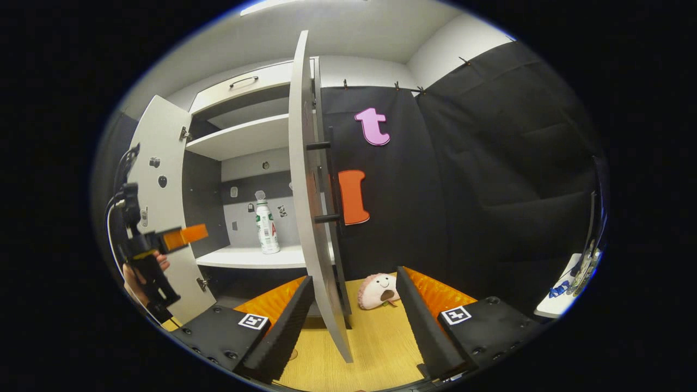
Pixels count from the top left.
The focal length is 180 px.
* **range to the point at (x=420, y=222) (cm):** 93.9
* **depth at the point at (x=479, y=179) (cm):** 69.0
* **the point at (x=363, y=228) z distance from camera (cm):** 92.7
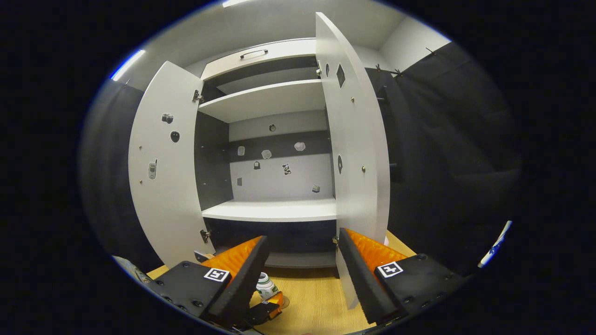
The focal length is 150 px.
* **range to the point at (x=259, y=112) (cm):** 62.4
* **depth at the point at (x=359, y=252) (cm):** 9.3
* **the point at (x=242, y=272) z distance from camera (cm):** 7.3
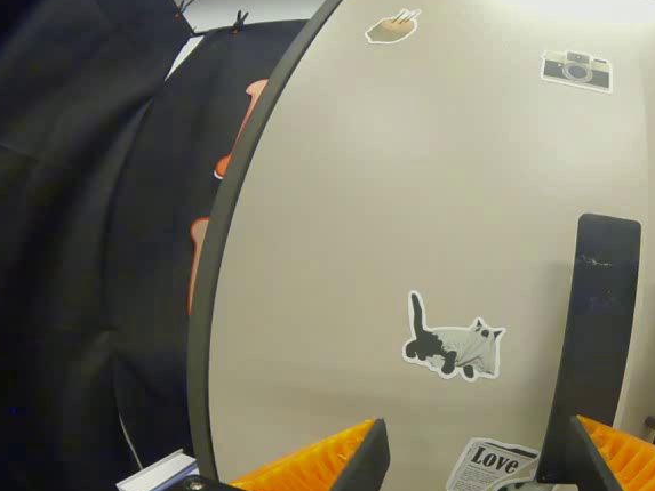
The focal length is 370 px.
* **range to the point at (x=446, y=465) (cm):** 15.9
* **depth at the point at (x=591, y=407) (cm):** 11.1
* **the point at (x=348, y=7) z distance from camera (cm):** 25.5
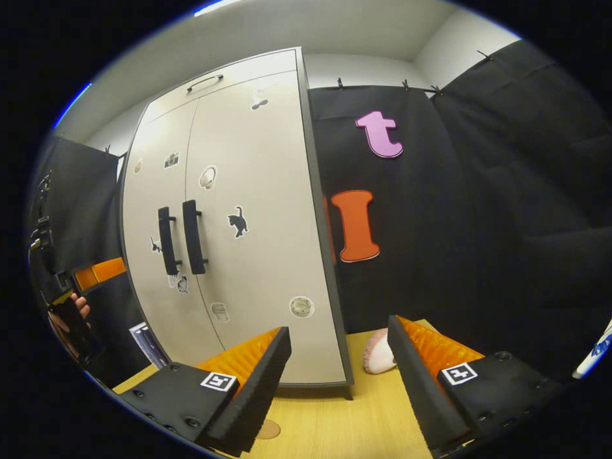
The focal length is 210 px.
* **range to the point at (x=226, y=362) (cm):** 8.8
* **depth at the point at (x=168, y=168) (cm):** 36.9
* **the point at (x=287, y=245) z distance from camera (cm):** 34.1
